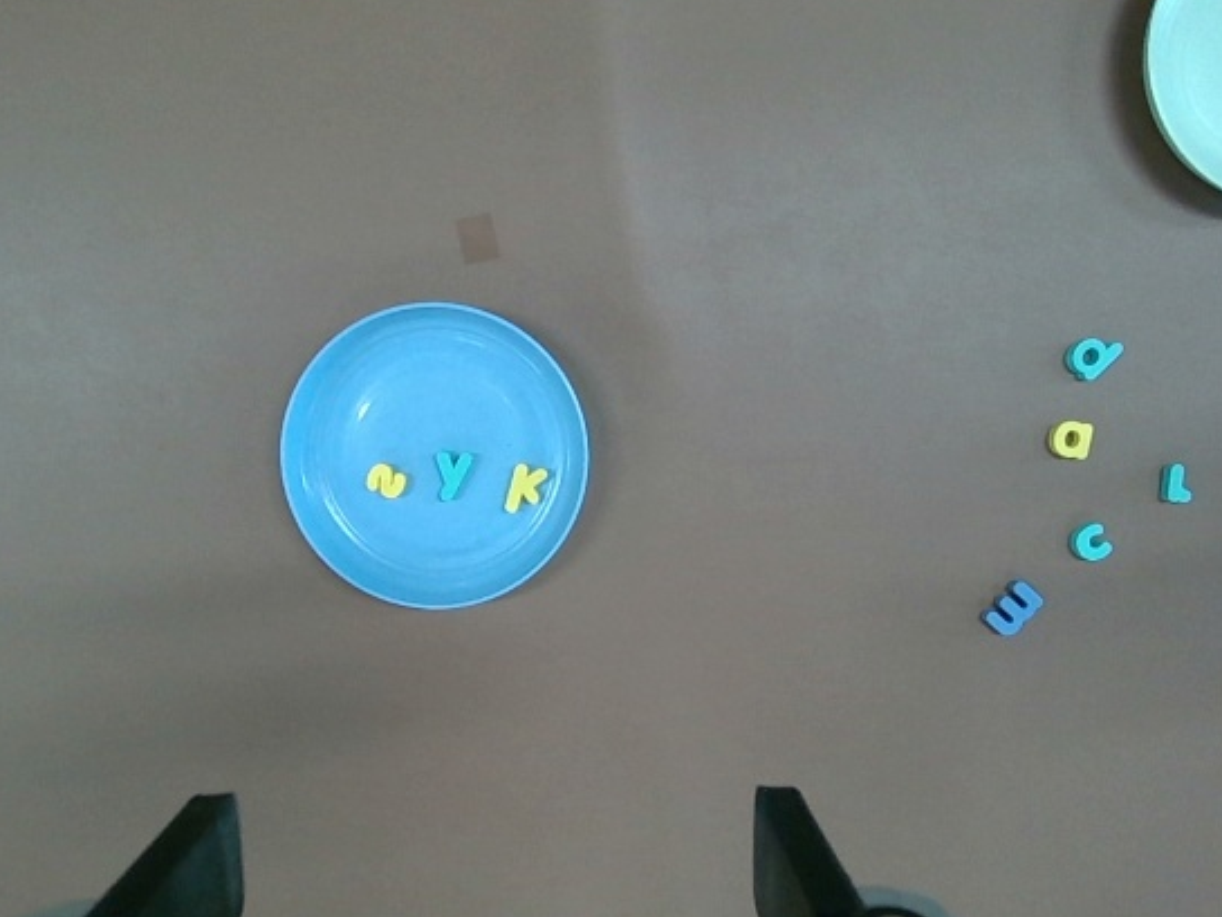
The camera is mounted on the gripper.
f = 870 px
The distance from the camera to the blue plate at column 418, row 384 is 57.5 centimetres.
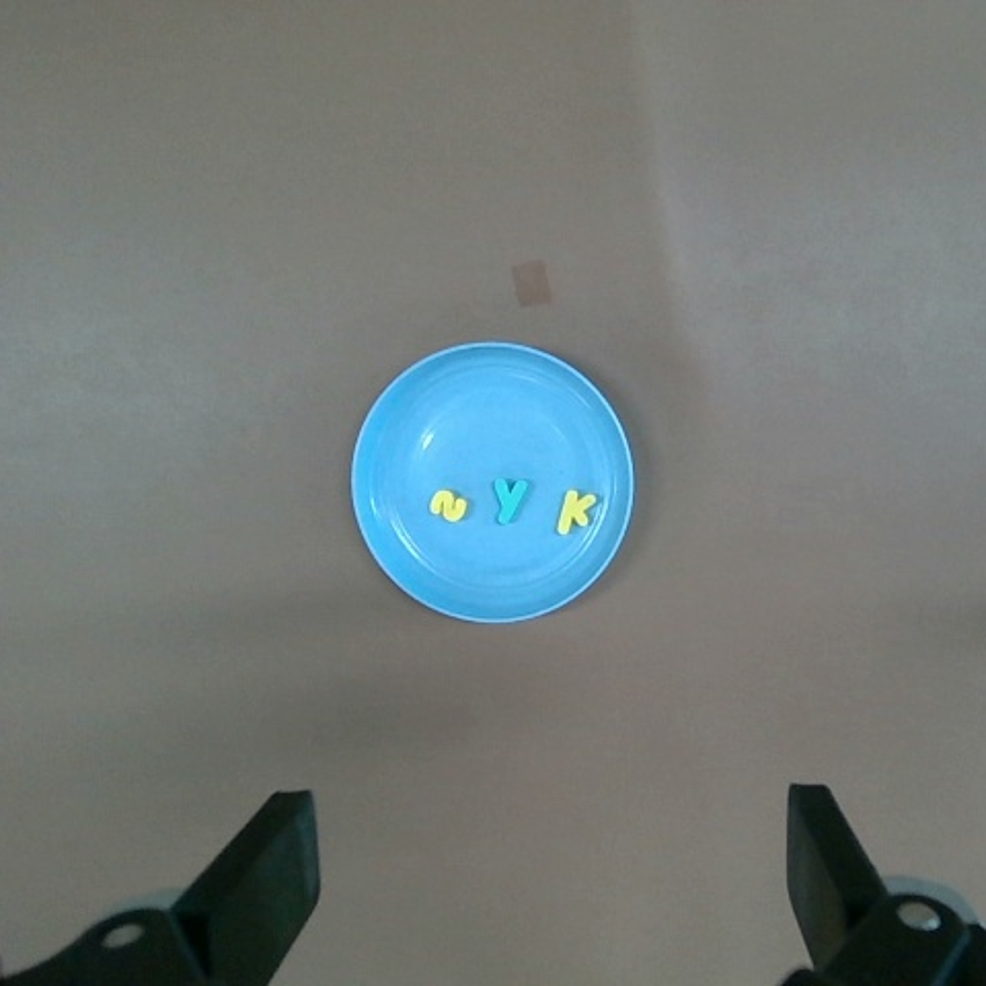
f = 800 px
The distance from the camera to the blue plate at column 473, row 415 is 57.5 centimetres.
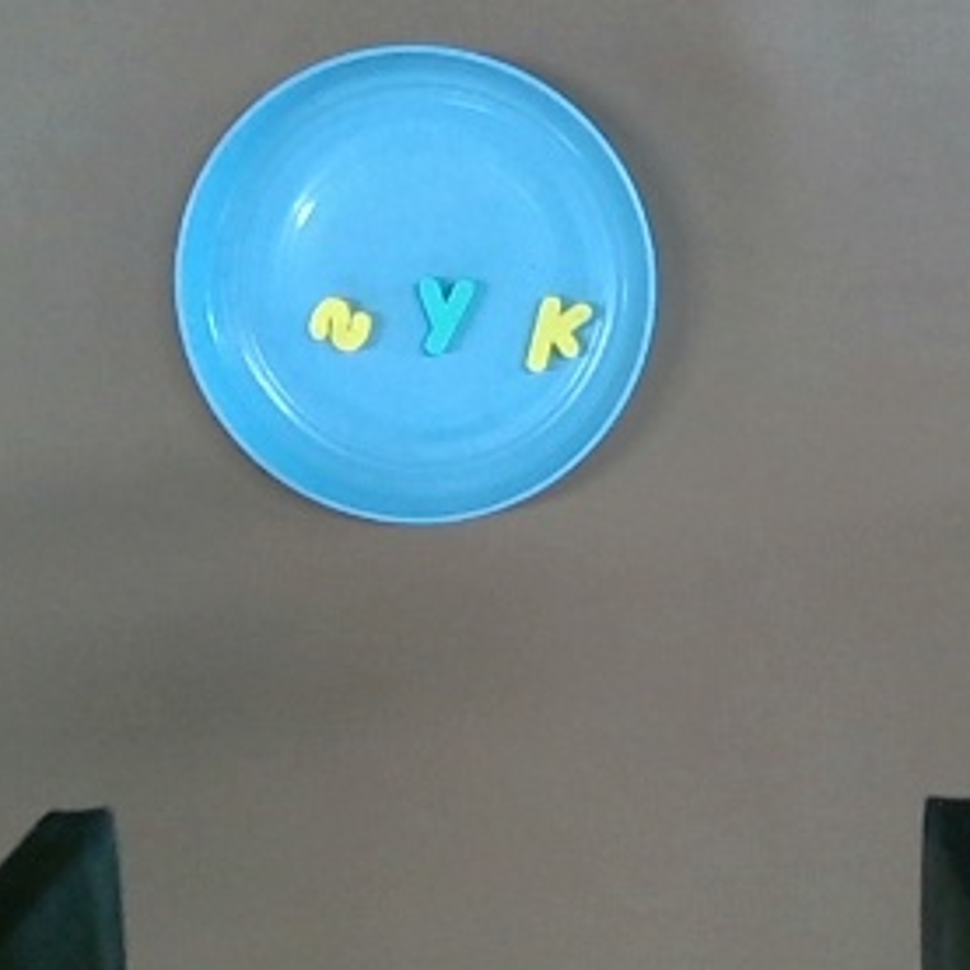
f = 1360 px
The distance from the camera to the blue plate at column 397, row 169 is 57.5 centimetres.
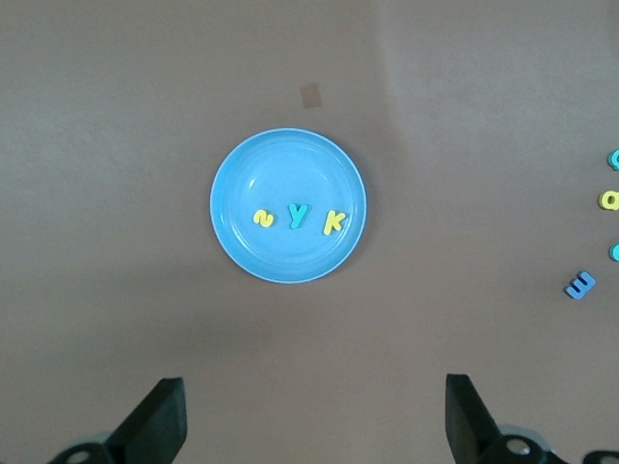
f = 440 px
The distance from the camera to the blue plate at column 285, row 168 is 57.4 centimetres.
